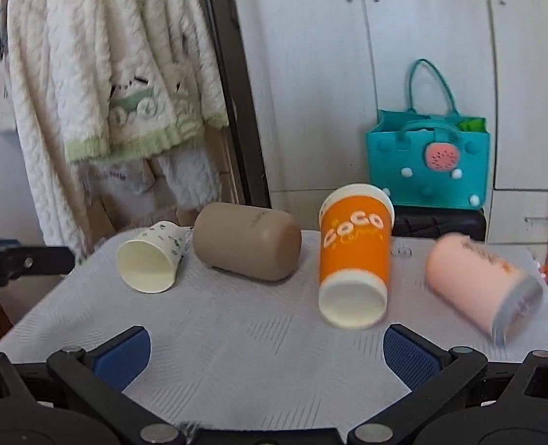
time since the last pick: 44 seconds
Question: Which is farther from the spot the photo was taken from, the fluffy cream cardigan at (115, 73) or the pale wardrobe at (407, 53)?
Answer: The pale wardrobe is the farther one.

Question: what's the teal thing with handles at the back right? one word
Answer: bag

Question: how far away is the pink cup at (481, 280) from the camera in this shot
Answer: Close to 258 mm.

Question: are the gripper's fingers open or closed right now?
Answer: the gripper's fingers are open, with a wide gap between them.

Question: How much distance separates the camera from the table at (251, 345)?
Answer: The camera is 298 mm from the table at (251, 345).

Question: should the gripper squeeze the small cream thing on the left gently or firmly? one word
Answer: gently

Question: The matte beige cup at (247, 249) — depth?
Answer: It's roughly 357 mm from the lens.

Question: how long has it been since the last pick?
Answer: it's been 44 seconds since the last pick.

